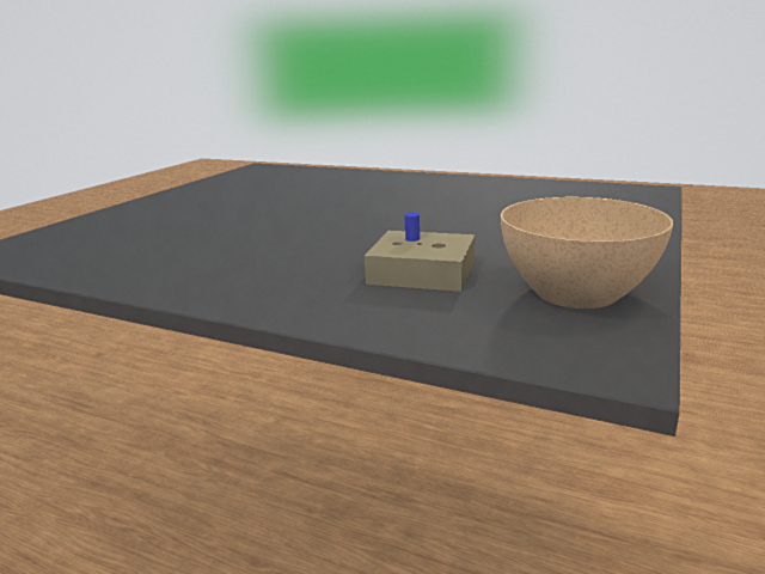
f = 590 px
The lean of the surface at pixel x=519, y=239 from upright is 7°.
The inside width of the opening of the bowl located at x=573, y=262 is 8.1 inches.
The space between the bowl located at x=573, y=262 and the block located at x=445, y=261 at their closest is 2.4 inches.
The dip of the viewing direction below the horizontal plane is 22°.
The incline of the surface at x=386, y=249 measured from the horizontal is 0°.
